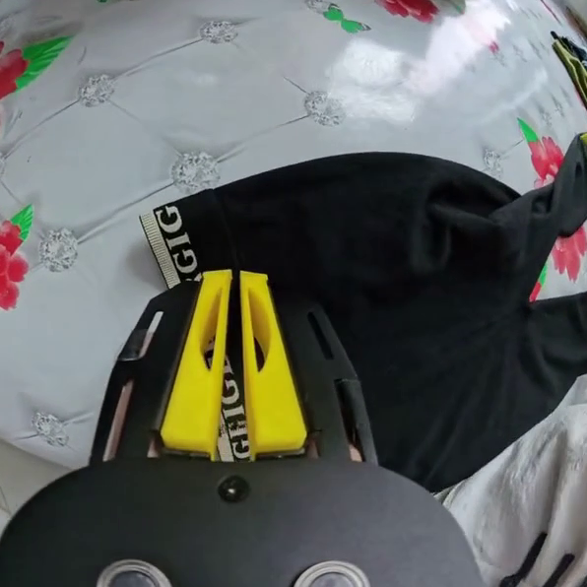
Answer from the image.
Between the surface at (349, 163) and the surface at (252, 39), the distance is 18 centimetres.
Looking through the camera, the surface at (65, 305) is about 19 centimetres away.
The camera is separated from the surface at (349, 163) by 23 centimetres.
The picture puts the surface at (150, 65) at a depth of 19 centimetres.
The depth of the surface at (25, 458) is 18 centimetres.
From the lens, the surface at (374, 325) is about 25 centimetres away.
